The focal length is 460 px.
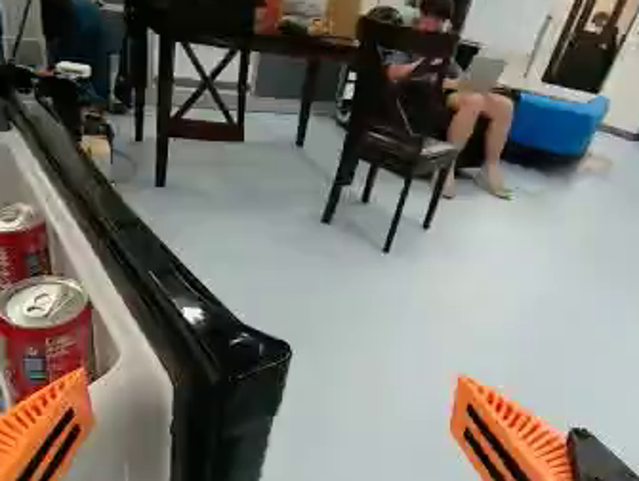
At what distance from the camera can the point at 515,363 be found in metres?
1.573

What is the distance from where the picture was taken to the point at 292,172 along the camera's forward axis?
283.9 centimetres

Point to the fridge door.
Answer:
[222,359]

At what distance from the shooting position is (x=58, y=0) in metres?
1.680

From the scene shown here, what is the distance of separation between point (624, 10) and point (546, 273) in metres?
5.856

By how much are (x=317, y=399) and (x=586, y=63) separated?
23.927 ft

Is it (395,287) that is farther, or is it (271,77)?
(271,77)

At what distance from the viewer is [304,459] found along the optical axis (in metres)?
1.029

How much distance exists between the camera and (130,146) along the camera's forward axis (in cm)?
271.5

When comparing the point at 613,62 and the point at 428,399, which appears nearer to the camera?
the point at 428,399

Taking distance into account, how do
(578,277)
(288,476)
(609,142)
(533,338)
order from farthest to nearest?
(609,142)
(578,277)
(533,338)
(288,476)

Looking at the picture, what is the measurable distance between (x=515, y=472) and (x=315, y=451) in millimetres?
1021

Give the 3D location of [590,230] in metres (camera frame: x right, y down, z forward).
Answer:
(1.665, -0.052, 2.984)

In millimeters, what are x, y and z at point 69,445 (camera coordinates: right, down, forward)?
(-87, 72, 147)

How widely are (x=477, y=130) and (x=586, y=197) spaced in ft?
3.370

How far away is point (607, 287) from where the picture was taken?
2295mm

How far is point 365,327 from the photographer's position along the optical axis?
1.563 m

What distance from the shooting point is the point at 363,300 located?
1.715 m
